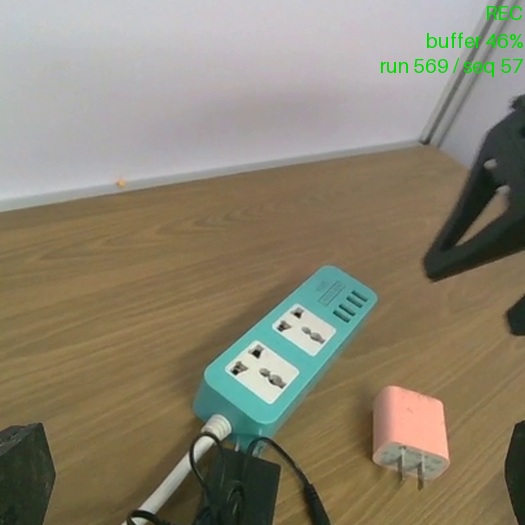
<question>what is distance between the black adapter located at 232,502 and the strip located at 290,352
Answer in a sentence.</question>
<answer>The direct distance between the black adapter located at 232,502 and the strip located at 290,352 works out to 4.6 inches.</answer>
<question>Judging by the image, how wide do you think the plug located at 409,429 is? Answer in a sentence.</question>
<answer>The breadth of the plug located at 409,429 is about 1.7 inches.</answer>
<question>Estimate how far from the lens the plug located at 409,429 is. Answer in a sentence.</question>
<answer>From the lens, the plug located at 409,429 is about 11.7 inches away.</answer>
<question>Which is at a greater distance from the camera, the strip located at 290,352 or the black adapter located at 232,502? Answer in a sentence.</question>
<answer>Measured from the camera, the farther of the strip located at 290,352 and the black adapter located at 232,502 is the strip.</answer>
